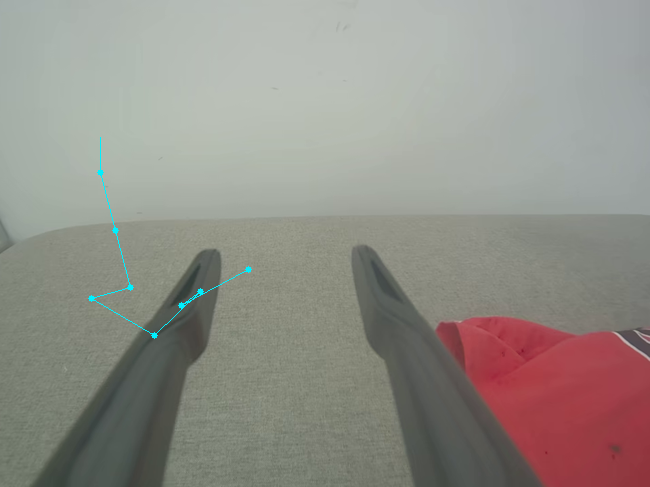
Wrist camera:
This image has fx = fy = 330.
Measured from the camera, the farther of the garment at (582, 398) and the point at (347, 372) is the point at (347, 372).
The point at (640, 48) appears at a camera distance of 0.585 metres.
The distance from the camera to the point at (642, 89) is 0.625 metres.
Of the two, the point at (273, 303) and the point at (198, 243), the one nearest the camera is the point at (273, 303).
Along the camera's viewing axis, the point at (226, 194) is 0.634 metres out.
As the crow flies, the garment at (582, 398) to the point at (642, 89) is 0.721 metres.
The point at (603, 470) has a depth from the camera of 0.188 metres.
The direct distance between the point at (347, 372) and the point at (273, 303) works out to 0.099 metres.
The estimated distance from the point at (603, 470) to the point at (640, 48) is 0.744 metres.
